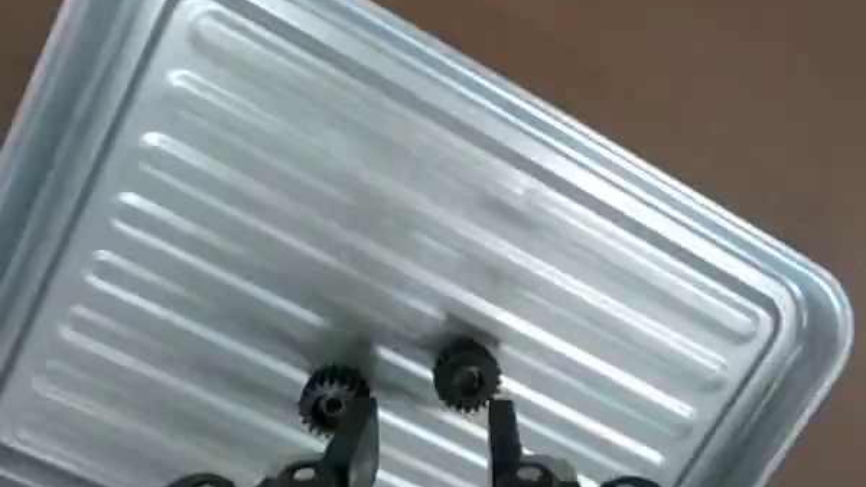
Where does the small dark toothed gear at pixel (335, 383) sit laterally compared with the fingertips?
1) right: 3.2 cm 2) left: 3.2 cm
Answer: 2)
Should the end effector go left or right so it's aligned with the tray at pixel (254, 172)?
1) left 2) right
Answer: 1)
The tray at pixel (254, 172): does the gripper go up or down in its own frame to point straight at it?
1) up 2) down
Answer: 1)
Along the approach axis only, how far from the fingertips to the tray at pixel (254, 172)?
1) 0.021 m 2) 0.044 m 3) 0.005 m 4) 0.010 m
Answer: 1)
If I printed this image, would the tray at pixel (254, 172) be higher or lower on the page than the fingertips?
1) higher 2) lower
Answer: 1)
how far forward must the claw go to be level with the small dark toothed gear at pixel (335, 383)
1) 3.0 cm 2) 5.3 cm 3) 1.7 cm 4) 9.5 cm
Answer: 3)
